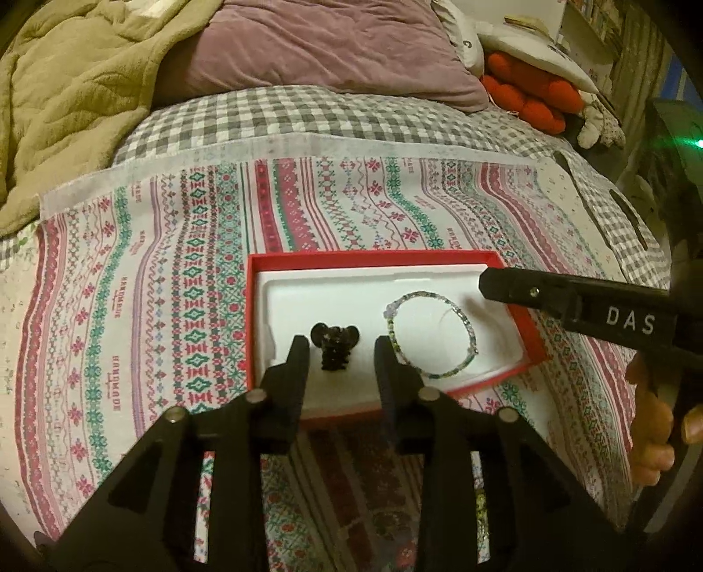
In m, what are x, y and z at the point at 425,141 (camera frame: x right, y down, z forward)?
(0.125, -0.199, 0.347)

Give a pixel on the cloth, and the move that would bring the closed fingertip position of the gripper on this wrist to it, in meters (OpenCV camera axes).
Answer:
[175, 273], offset (-0.130, -0.038, 0.056)

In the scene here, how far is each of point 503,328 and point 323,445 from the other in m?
0.144

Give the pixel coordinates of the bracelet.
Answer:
(433,336)

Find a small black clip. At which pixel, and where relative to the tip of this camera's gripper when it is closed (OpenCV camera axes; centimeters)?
(335, 346), offset (-0.2, -0.2, -0.2)

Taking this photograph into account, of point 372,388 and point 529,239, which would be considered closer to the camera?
point 372,388

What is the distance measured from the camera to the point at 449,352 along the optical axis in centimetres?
15.3

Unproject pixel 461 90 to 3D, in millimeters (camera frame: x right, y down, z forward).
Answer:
(307, -472, 515)

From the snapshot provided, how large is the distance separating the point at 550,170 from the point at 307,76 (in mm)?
522

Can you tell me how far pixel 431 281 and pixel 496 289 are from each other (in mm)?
55

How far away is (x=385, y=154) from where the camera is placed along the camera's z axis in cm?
29.7

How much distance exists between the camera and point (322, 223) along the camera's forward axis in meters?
0.253

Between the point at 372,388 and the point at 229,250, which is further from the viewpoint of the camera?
the point at 229,250

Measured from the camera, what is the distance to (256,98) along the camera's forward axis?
328mm

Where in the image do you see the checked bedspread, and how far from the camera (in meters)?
(281, 115), 0.298 meters

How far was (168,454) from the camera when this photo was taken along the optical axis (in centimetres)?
4.8

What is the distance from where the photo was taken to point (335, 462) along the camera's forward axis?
0.437 ft

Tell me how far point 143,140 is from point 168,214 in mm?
139

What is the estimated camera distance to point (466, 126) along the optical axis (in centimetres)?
41.2

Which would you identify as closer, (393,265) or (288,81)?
(393,265)

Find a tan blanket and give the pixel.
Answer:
(74, 88)

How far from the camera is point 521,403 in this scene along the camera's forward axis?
16.4cm

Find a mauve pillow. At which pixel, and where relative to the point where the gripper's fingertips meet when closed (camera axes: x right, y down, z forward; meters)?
[325,48], offset (-0.030, -0.488, 0.263)
